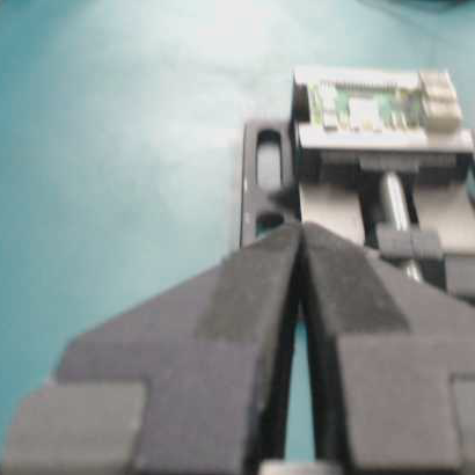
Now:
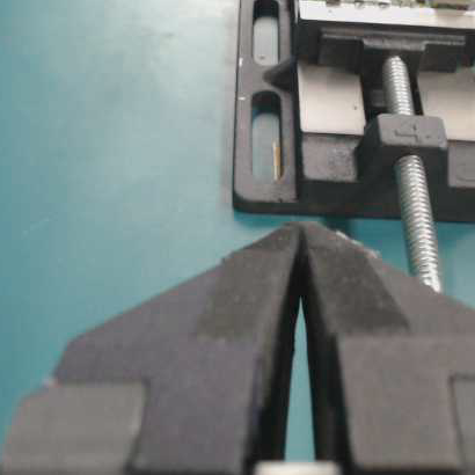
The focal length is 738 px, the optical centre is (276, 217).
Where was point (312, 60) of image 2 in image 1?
[312, 180]
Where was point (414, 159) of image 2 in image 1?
[412, 264]
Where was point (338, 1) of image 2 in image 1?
[336, 129]
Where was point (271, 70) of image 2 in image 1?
[275, 192]
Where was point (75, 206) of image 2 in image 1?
[87, 321]
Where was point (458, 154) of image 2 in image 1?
[455, 264]
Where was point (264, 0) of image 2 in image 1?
[267, 132]
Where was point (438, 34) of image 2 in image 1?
[430, 154]
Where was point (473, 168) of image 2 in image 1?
[470, 277]
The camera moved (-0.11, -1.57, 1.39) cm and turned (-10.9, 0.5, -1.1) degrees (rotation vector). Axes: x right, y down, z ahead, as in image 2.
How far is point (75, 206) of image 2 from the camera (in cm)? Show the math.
Match in image 1: (87, 321)
Lens distortion: small
Corrected for the turn = (87, 321) rotated by (10.9, -0.5, 1.1) degrees = (81, 176)
Disparity in y = 176 - 206 = -30 px
Pixels from centre = 176 - 217 = -41 px
Depth = (focal length * move down - pixels from centre * move ahead) / disparity = (738 * (-1.57) - (-41) * 1.39) / (-30) = (-1158.66 - (-56.99)) / (-30) = -1101.67 / (-30) = 36.7 cm
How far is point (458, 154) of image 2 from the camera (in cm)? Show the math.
Match in image 1: (455, 264)
Lens distortion: small
Corrected for the turn = (455, 264) rotated by (10.9, -0.5, 1.1) degrees = (450, 126)
Disparity in y = 126 - 154 = -28 px
Pixels from centre = 126 - 217 = -91 px
Depth = (focal length * move down - pixels from centre * move ahead) / disparity = (738 * (-1.57) - (-91) * 1.39) / (-28) = (-1158.66 - (-126.49)) / (-28) = -1032.17 / (-28) = 36.9 cm
